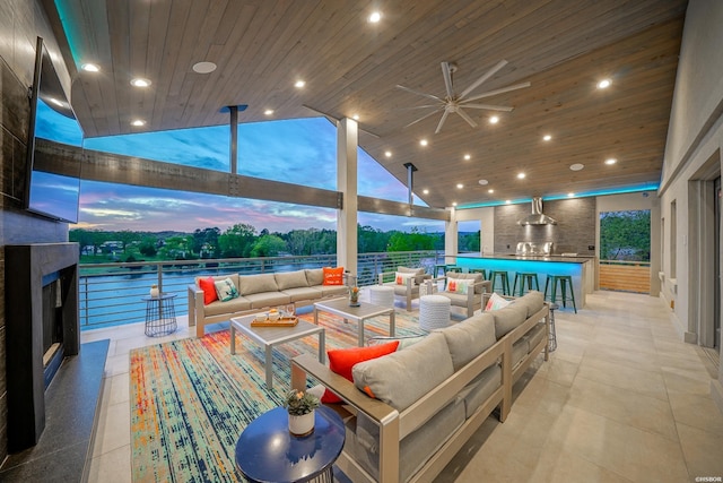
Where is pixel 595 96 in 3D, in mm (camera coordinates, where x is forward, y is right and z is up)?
(4926, 3957, 2441)

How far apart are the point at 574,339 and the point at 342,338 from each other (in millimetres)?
3163

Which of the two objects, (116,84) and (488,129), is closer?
(116,84)

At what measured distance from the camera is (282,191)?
5.90 meters

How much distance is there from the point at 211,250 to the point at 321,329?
24.9 ft

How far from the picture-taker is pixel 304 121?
12453 millimetres

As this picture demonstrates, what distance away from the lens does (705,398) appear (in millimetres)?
2521

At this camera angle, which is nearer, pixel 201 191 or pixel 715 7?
pixel 715 7

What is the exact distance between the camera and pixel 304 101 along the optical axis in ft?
16.5

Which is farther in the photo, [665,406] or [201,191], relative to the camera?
[201,191]

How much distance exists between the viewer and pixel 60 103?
7.17 feet

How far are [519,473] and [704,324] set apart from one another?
3.82 meters

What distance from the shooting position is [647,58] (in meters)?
4.10

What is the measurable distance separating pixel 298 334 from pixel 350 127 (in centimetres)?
481

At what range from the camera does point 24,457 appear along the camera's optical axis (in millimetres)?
1485

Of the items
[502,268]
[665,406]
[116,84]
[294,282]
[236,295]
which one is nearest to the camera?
[665,406]

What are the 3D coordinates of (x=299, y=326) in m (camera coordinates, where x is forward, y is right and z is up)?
(3.30, -0.70, -0.96)

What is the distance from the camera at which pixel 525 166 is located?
7.34m

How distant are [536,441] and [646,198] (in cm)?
847

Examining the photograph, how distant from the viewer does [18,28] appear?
1.75 m

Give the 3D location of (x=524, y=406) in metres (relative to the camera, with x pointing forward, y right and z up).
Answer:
(2.42, 1.35, -1.37)

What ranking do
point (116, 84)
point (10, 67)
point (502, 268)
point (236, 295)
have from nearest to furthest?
1. point (10, 67)
2. point (116, 84)
3. point (236, 295)
4. point (502, 268)

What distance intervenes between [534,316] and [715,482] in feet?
4.56
